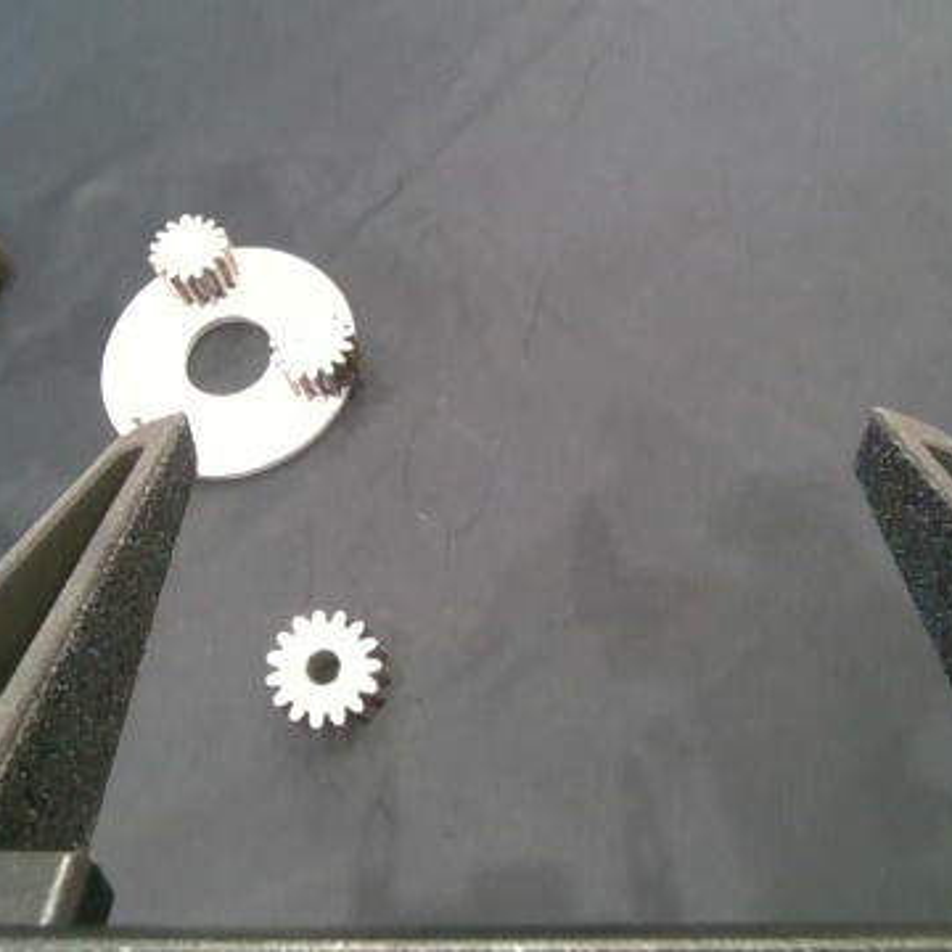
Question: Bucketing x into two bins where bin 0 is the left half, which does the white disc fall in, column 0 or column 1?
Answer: column 0

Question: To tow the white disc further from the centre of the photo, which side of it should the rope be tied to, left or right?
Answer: left

